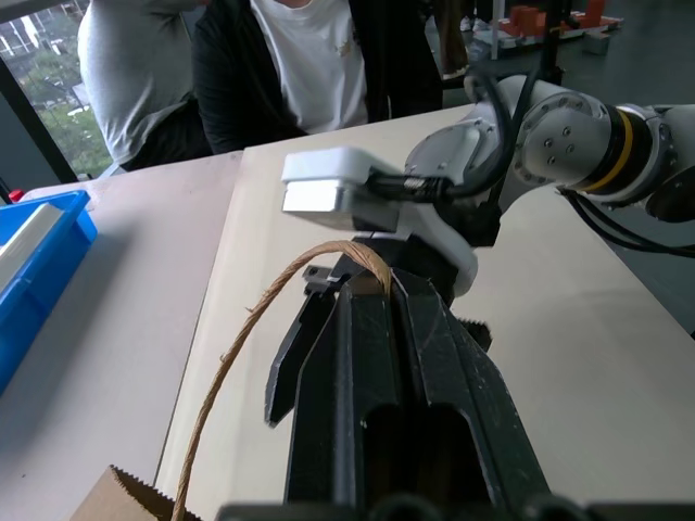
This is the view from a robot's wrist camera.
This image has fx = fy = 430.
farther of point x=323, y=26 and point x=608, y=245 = Point x=323, y=26
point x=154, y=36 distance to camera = 100.3 cm
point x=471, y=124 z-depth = 23.9 cm
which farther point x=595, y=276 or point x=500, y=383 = Point x=595, y=276
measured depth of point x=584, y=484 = 23.3 cm
